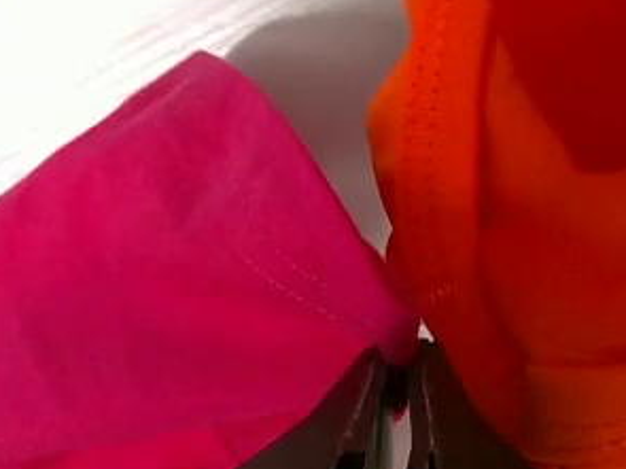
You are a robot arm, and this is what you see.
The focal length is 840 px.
distance camera to the spot at pixel (128,395) - 22.7 cm
spatial distance the spot at pixel (183,20) to the spot at pixel (576,153) - 16.1 cm
the spot at pixel (183,20) depth from viewpoint - 25.4 cm
the spot at pixel (155,5)/the spot at pixel (576,153) closer to camera - the spot at pixel (576,153)
